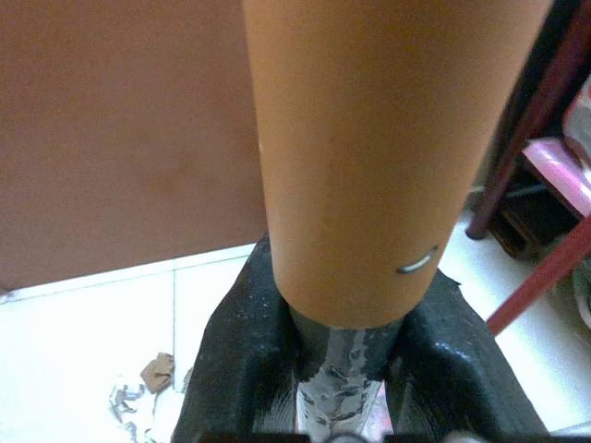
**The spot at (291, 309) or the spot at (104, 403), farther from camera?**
spot at (104, 403)

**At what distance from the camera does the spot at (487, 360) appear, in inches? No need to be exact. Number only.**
2

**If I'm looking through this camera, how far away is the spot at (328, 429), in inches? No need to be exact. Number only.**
3

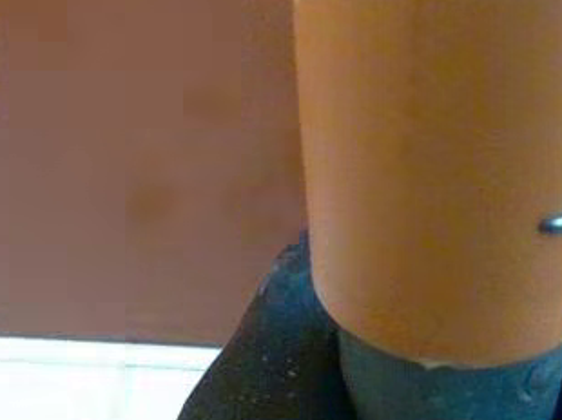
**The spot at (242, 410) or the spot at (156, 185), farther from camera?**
spot at (156, 185)

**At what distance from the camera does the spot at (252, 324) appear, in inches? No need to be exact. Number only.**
3

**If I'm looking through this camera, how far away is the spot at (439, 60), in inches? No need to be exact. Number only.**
2

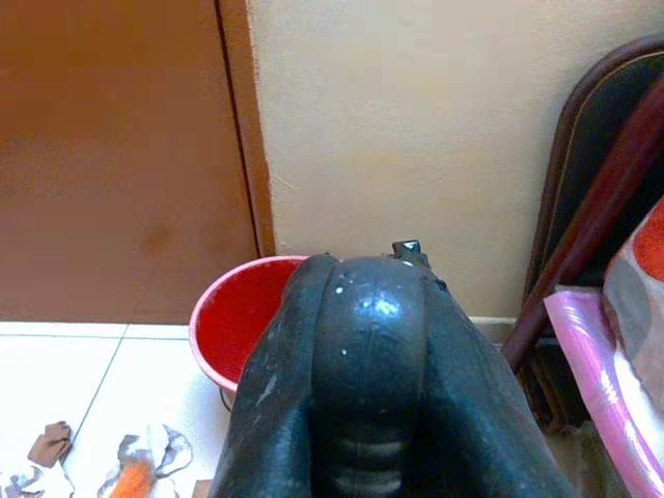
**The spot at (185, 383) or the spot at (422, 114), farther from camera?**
spot at (185, 383)

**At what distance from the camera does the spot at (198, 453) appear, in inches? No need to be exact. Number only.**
31

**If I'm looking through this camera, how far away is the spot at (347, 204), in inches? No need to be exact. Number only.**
28

